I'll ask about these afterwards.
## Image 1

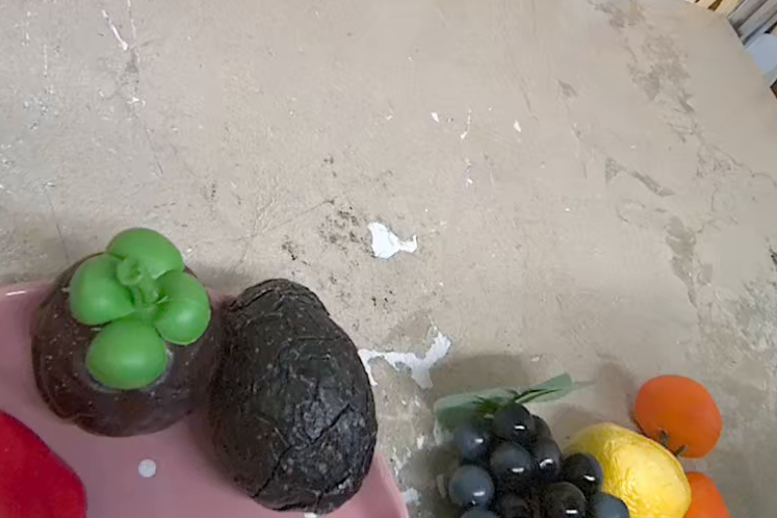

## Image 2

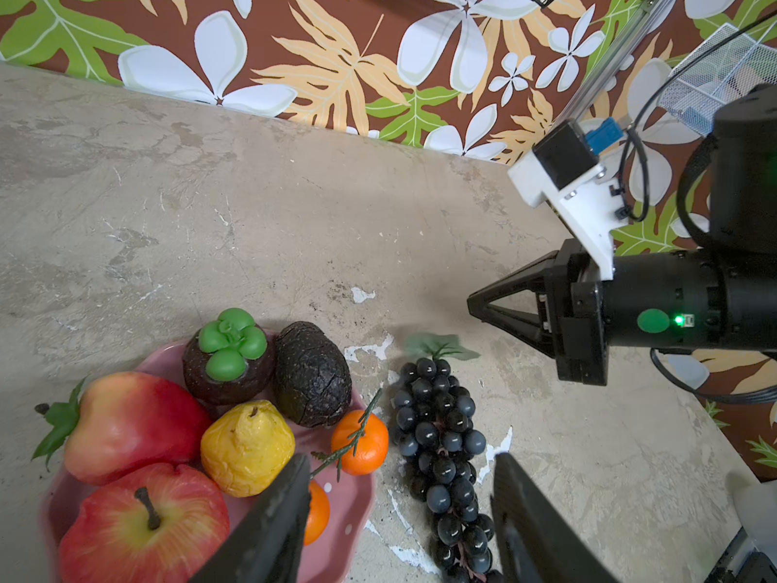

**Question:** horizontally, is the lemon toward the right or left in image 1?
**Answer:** Right

